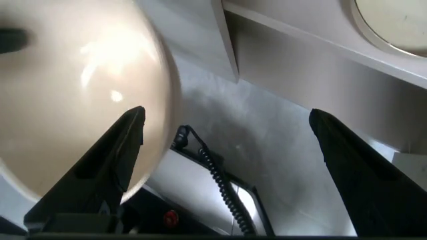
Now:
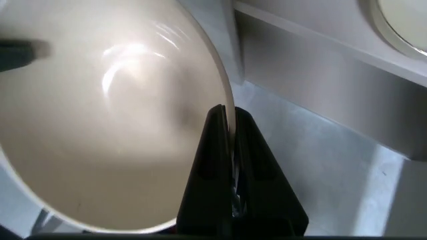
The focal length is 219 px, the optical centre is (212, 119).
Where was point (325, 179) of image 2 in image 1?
[320, 174]
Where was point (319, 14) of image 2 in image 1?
[304, 13]
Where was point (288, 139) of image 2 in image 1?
[284, 135]
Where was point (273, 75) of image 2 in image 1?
[268, 72]
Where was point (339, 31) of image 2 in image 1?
[323, 29]
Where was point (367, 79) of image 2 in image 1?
[358, 76]
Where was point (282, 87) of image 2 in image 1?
[277, 85]
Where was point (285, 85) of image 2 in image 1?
[279, 82]
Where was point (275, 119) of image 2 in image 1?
[271, 116]
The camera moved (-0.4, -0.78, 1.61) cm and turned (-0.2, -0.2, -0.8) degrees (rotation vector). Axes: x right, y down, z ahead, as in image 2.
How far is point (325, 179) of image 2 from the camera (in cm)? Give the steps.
Same point in image 1: (320, 174)
Lens distortion: small
Without the rotation = (320, 174) rotated by (0.2, 0.2, 0.8) degrees = (320, 175)
Shift in x = 320 - 325 = -5 px, too small to triangulate
Depth by eye: about 56.3 cm
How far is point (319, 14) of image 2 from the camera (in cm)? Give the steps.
Same point in image 1: (304, 13)
Lens distortion: small
Without the rotation = (304, 13) rotated by (0.2, 0.2, 0.8) degrees = (307, 13)
Shift in x = 307 - 319 = -12 px
Pixels from centre = 307 - 212 = 95 px
Depth = (focal length * move right - pixels from centre * move ahead) / shift = (219 * (-0.4) - 95 * 1.61) / (-12) = (-87.6 - 152.95) / (-12) = -240.55 / (-12) = 20.0 cm
